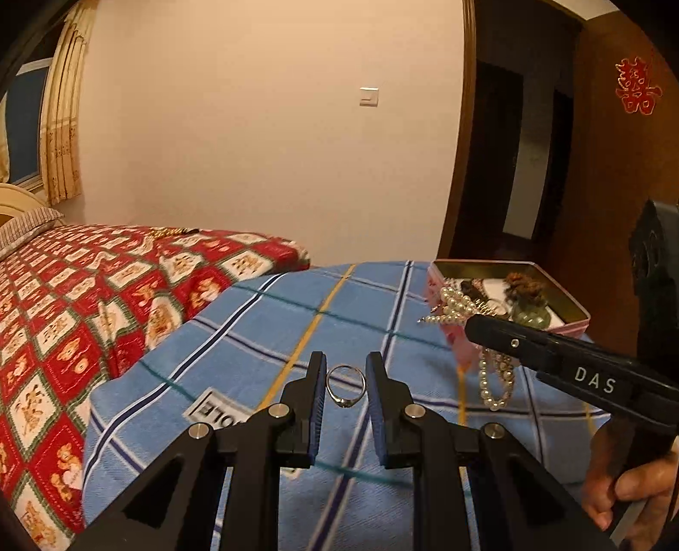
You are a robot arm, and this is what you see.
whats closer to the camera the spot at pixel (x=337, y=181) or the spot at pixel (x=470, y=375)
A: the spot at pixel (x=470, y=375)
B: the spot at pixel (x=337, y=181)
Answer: A
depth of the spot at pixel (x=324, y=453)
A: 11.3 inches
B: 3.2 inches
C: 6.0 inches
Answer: C
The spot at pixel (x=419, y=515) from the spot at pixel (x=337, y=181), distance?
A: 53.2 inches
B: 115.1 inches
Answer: A
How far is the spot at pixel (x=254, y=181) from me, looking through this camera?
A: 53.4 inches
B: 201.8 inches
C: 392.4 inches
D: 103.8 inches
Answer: A
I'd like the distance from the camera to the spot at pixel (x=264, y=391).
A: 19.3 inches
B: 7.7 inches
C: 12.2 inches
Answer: B
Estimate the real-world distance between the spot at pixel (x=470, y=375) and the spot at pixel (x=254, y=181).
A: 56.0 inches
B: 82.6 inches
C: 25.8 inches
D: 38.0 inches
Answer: A
